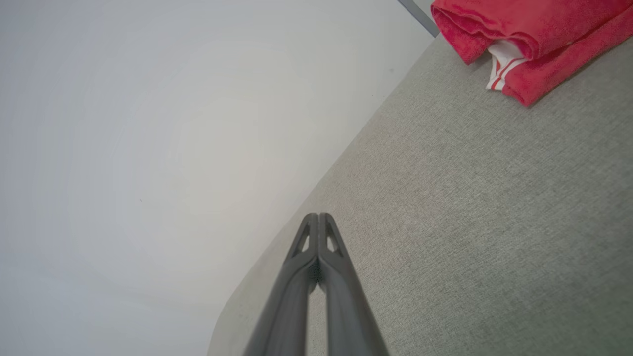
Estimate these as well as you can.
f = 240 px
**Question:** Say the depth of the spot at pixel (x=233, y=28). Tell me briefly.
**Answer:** Roughly 47.9 centimeters from the viewpoint.

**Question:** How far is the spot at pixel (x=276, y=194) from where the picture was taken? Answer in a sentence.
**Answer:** It's about 66.7 centimeters away.

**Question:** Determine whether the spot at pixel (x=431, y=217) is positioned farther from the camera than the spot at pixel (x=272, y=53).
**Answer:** no

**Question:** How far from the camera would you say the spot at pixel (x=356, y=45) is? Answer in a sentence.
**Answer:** It's roughly 52.2 centimeters from the lens.

